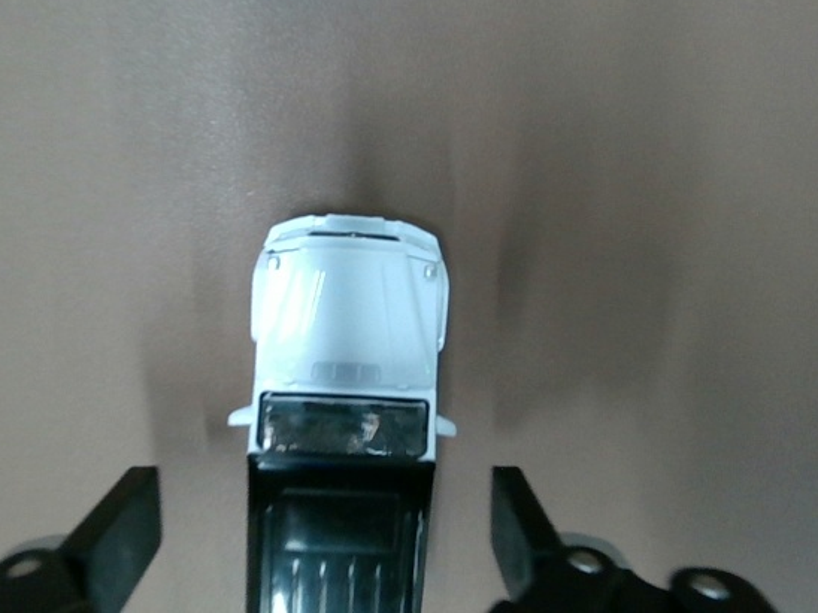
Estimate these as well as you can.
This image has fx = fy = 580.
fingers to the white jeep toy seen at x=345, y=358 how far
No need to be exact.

About 4 centimeters

